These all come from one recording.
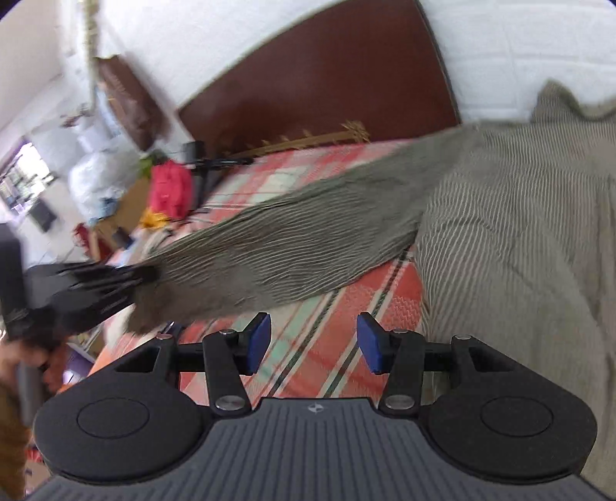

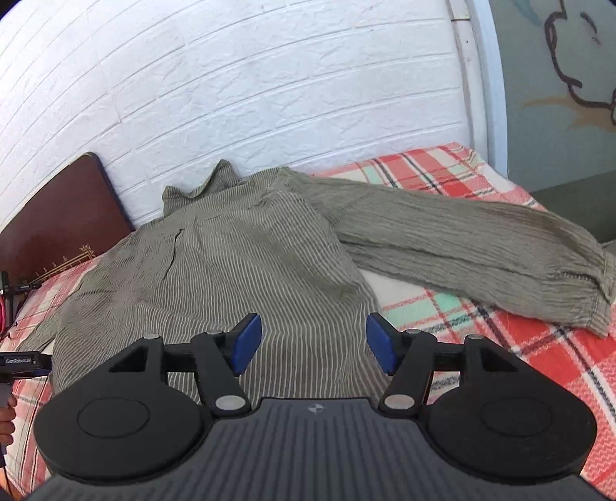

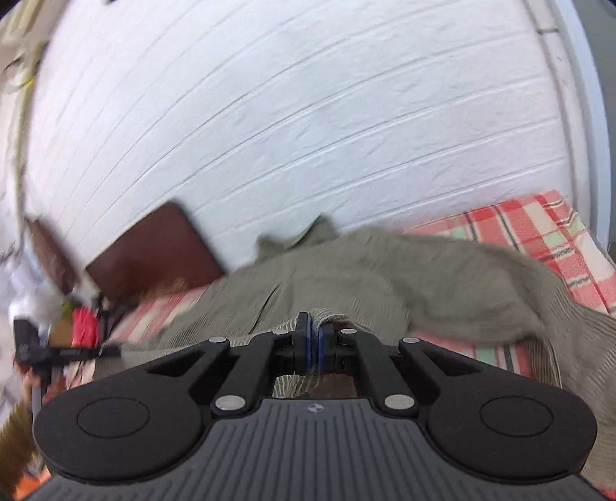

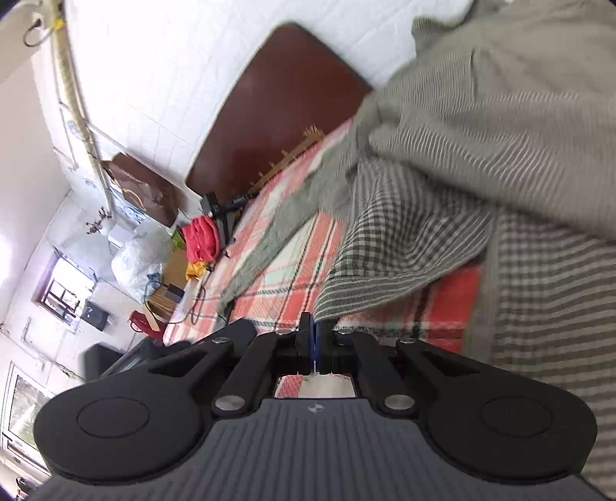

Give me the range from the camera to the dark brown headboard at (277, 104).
23.3 inches.
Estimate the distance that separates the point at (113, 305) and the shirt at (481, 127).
107.2 inches.
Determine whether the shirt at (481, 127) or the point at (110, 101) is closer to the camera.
The shirt at (481, 127).
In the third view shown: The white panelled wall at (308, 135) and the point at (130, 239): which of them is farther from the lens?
The point at (130, 239).
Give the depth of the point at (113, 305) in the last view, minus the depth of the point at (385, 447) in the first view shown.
78.7 inches.
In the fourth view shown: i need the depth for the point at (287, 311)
13.3 inches.
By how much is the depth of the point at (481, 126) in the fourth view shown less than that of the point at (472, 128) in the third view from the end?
11.7 inches.
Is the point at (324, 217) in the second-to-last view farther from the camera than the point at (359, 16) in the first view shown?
Yes.
